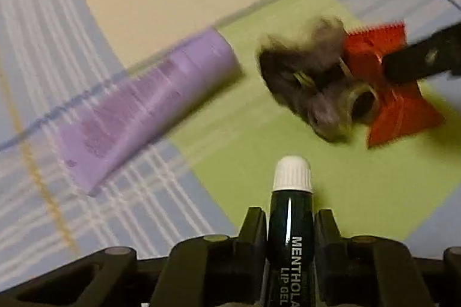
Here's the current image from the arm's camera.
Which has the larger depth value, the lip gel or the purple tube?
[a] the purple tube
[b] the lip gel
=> [a] the purple tube
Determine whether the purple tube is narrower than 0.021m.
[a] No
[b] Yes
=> [a] No
